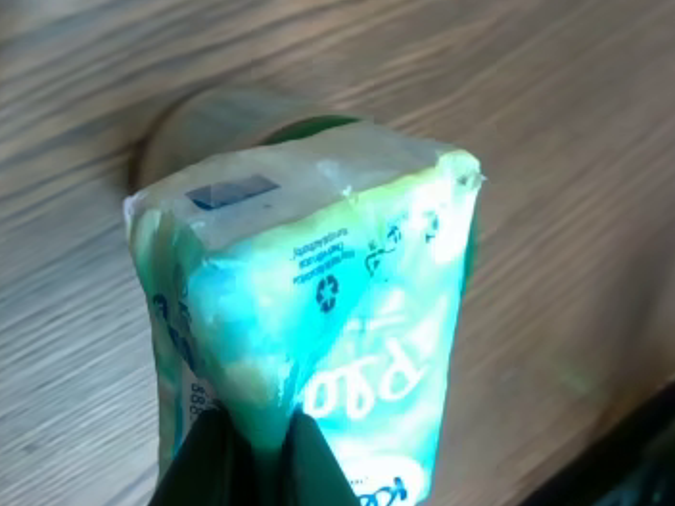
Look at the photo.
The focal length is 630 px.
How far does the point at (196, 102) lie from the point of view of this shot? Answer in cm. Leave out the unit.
19.4
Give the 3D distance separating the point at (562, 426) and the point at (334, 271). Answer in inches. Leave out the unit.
14.0
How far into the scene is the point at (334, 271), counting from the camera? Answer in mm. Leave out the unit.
83
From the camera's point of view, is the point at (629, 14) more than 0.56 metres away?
no
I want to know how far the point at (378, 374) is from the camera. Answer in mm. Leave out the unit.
103
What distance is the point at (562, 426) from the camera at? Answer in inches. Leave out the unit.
15.6
